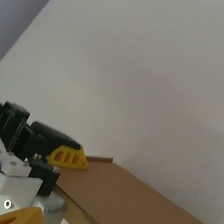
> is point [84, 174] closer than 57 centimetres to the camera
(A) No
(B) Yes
B
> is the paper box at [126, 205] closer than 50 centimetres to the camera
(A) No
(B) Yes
B
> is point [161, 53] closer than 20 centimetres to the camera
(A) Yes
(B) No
B
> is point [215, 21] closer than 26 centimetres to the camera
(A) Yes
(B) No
B
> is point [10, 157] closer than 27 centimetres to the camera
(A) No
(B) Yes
B
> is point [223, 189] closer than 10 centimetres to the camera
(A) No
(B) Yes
A
